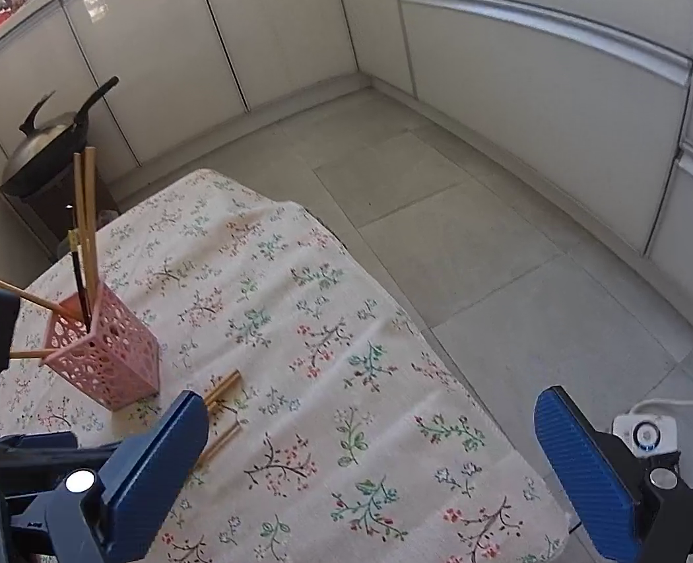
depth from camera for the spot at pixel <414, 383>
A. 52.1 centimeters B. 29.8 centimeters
B
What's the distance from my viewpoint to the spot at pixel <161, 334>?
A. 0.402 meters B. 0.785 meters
A
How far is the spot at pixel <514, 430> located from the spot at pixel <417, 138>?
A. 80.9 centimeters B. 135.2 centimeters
A
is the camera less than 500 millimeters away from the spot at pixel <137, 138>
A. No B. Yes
A
